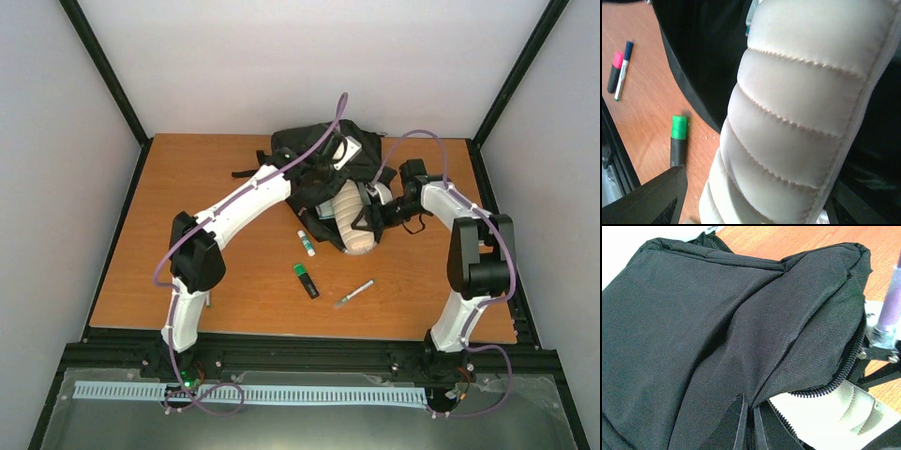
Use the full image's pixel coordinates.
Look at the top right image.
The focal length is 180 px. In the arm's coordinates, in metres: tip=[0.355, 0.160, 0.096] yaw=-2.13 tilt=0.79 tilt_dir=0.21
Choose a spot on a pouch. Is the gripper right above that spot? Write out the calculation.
Pouch: pixel (803, 103)
Going straight down, the gripper lands at: (753, 176)
Gap right in the picture ≈ 0.033 m
Gap up in the picture ≈ 0.035 m
Picture right, in the arm's axes = (cos(yaw), sin(yaw)) = (cos(-2.13), sin(-2.13)) = (-0.531, -0.848)
Picture up, in the arm's axes = (-sin(yaw), cos(yaw)) = (0.848, -0.531)
Move = gap right × picture right + gap up × picture up = 0.033 × (-0.531, -0.848) + 0.035 × (0.848, -0.531) = (0.012, -0.047) m
Goal = tip + move = (0.355, 0.160) + (0.012, -0.047) = (0.367, 0.113) m
Length of the move = √(0.012² + (-0.047)²) = 0.049 m
Lined up (within 0.02 m)? 0.049 ≥ 0.02, so no
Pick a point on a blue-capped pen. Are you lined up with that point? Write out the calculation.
Blue-capped pen: pixel (623, 70)
Going straight down, the gripper lands at: (753, 176)
Gap right in the picture ≈ -0.406 m
Gap up in the picture ≈ 0.148 m
Picture right, in the arm's axes = (cos(yaw), sin(yaw)) = (cos(-2.13), sin(-2.13)) = (-0.531, -0.848)
Picture up, in the arm's axes = (-sin(yaw), cos(yaw)) = (0.848, -0.531)
Move = gap right × picture right + gap up × picture up = -0.406 × (-0.531, -0.848) + 0.148 × (0.848, -0.531) = (0.341, 0.266) m
Goal = tip + move = (0.355, 0.160) + (0.341, 0.266) = (0.696, 0.426) m
Length of the move = √(0.341² + 0.266²) = 0.432 m
Lined up (within 0.02 m)? 0.432 ≥ 0.02, so no
